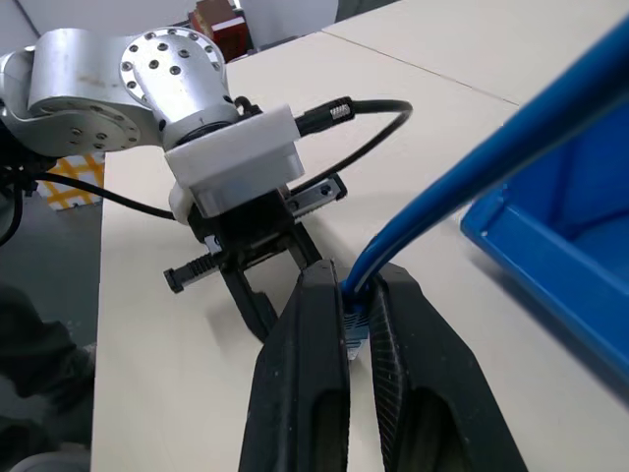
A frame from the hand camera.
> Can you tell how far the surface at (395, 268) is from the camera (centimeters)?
8.5 cm
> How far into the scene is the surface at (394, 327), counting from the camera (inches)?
2.7 in
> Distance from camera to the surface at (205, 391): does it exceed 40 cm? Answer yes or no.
no
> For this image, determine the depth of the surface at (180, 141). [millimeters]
192 mm
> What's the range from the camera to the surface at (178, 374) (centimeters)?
21.9 cm
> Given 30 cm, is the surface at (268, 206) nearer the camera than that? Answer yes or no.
yes
